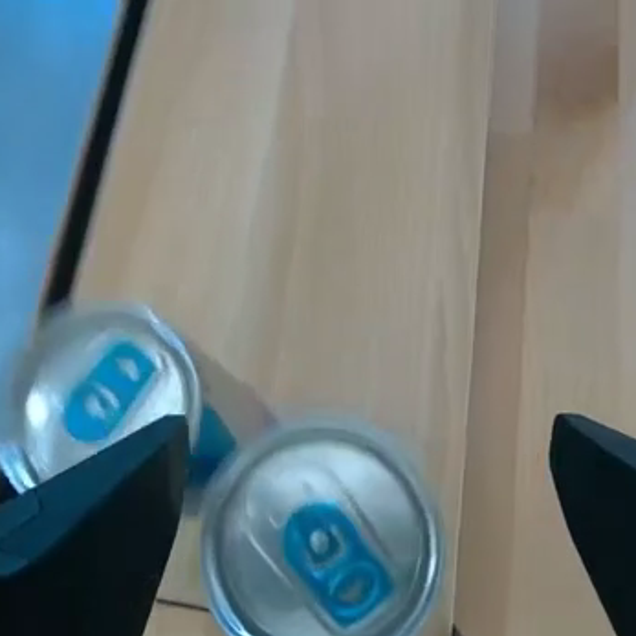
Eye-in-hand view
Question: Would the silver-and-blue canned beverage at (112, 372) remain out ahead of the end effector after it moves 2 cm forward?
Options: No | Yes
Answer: Yes

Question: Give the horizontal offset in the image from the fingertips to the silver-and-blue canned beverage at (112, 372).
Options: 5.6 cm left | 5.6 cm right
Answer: 5.6 cm left

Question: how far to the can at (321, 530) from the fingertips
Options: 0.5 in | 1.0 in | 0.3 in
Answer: 1.0 in

